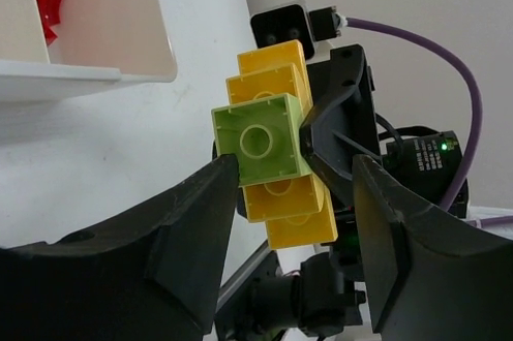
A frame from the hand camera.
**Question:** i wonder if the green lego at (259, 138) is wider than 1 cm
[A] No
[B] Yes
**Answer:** B

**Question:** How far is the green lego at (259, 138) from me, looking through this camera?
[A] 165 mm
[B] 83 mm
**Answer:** A

